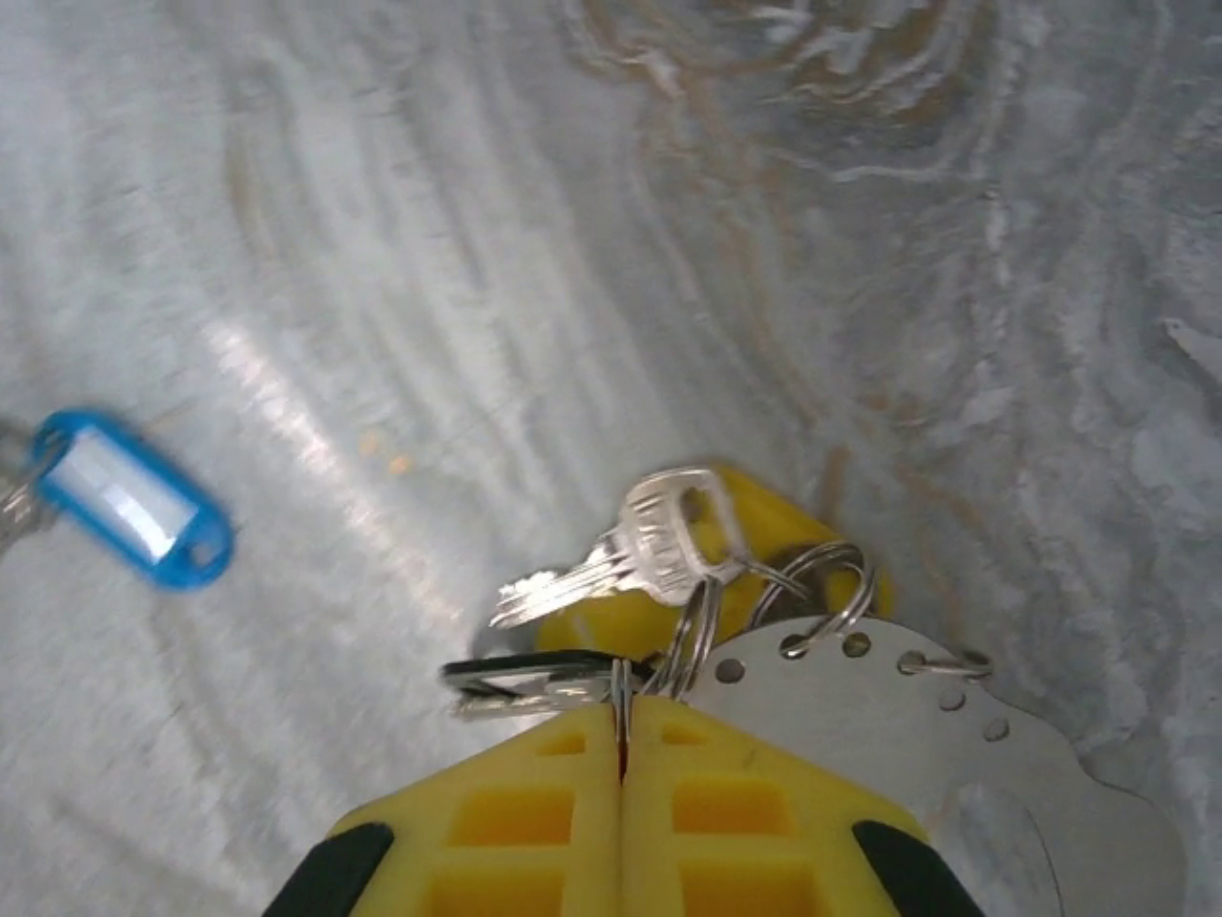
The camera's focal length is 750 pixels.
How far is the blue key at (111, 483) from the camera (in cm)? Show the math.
Physical size ~ 5.0 cm
Endpoints: (39, 428), (224, 569)
Apparent size = sqrt((224 - 39)**2 + (569 - 428)**2) = 233 px
Distance = focal length * physical size / apparent size = 750 * 5.0 / 233 = 16.1 cm
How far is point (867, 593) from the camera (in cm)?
13.5
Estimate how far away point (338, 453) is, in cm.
15.2
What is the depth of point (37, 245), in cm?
15.6
